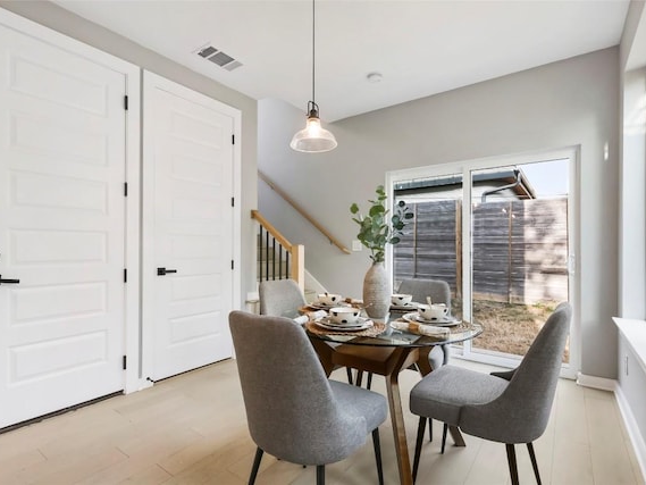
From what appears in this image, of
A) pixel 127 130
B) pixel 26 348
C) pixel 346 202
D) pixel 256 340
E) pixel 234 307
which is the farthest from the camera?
pixel 346 202

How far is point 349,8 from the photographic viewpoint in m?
2.33

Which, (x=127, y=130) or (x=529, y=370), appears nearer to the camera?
(x=529, y=370)

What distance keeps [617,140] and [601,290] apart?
1.16 metres

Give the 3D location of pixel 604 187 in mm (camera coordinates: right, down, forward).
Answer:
(2197, -427, 2842)

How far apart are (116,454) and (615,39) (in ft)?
14.2

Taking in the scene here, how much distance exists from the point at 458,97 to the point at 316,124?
1950 mm

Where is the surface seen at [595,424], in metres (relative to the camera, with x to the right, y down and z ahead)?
(1.73, 1.15, 2.31)

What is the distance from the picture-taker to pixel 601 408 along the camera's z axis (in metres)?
2.53

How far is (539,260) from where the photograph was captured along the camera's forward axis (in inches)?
127

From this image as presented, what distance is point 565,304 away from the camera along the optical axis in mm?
1475

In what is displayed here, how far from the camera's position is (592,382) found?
9.45ft

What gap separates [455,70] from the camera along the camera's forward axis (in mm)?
3170

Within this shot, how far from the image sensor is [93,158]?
246 cm

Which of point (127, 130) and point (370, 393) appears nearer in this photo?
point (370, 393)

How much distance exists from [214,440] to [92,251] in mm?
1535

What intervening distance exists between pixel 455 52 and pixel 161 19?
7.37 feet

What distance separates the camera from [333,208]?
4366 mm

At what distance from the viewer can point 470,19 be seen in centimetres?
247

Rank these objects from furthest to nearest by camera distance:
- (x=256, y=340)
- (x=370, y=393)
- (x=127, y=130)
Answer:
(x=127, y=130)
(x=370, y=393)
(x=256, y=340)

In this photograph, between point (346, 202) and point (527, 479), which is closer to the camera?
point (527, 479)

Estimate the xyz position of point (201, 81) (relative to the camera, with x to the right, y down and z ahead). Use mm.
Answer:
(-1122, -1485, 3216)

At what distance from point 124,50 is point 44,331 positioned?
2107mm
